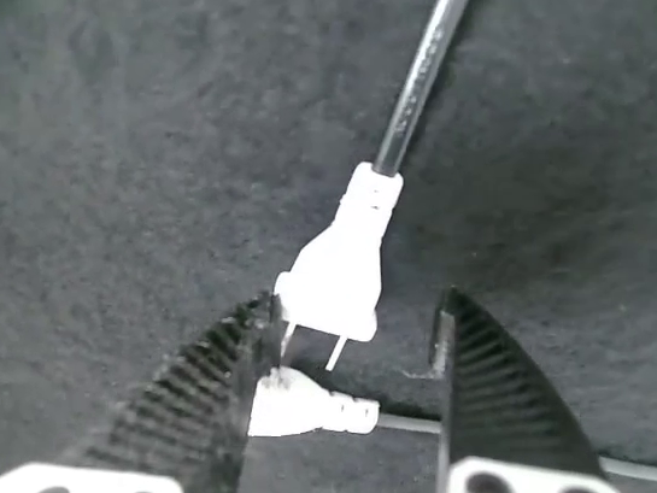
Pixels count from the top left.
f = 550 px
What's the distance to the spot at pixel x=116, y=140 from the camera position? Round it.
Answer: 0.11 meters
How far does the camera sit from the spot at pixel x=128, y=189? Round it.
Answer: 0.12 meters
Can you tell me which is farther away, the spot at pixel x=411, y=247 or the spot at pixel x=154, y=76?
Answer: the spot at pixel x=411, y=247
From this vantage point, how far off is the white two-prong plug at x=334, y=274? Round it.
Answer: 0.12 meters
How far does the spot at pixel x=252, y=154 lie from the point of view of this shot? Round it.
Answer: 0.11 meters
